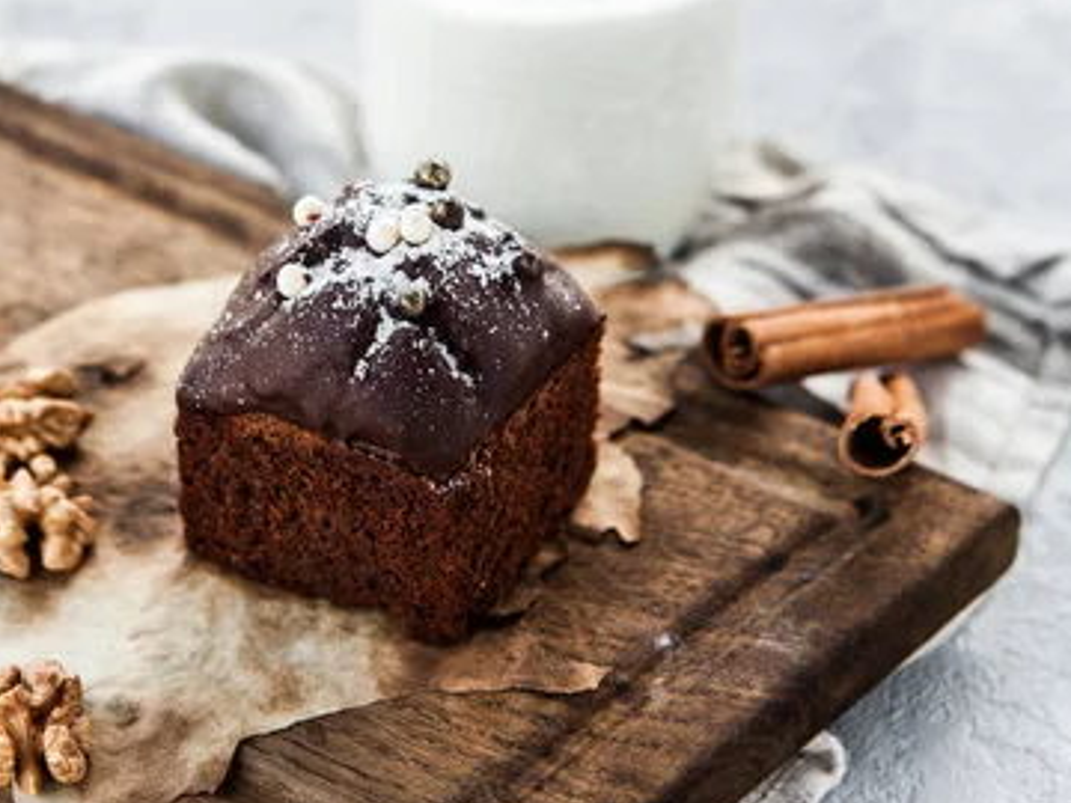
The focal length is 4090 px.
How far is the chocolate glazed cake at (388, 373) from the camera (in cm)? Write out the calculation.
Edge pixels: (428, 162), (428, 644)
Actual size ≈ 8.4 cm
Size in the image = 644 - 162 = 482 px
Distance = focal length * actual size / size in the image = 4090 * 8.4 / 482 = 71.3 cm
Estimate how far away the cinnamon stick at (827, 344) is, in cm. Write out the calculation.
Edge pixels: (703, 353), (985, 314)
Actual size ≈ 5.6 cm
Size in the image = sqrt((985 - 703)^2 + (353 - 314)^2) = 285 px
Distance = focal length * actual size / size in the image = 4090 * 5.6 / 285 = 80.4 cm
